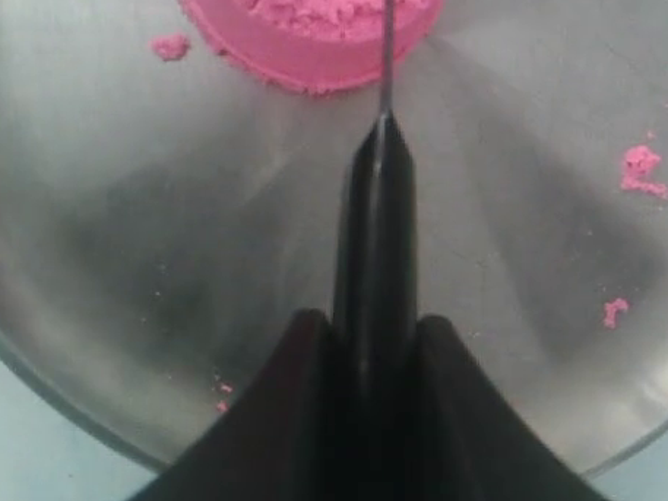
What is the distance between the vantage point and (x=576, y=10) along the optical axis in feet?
0.632

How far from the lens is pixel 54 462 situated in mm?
173

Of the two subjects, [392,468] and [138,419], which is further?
[138,419]

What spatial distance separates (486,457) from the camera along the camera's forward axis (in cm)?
8.0

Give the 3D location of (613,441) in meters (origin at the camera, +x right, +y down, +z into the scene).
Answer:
(0.072, 0.049, 0.184)

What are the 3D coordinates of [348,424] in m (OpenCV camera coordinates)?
(0.002, 0.027, 0.112)

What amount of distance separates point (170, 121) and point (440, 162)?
0.068 m

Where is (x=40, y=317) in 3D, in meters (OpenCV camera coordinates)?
(-0.064, 0.015, 0.165)

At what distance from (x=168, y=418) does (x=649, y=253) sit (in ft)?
0.432

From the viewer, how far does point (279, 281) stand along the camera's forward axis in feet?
0.576

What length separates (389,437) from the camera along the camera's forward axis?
0.111m

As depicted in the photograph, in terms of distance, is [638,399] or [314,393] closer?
[314,393]

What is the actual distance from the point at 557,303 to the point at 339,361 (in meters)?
0.094

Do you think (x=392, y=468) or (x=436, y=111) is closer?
(x=392, y=468)

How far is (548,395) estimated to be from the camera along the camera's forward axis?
18.6 cm

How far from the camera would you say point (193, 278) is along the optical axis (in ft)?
0.563

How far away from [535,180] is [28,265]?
0.411ft

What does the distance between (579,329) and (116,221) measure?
120 mm

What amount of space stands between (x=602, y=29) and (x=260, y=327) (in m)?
0.123

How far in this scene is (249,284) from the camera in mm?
174

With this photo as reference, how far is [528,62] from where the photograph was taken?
190 millimetres
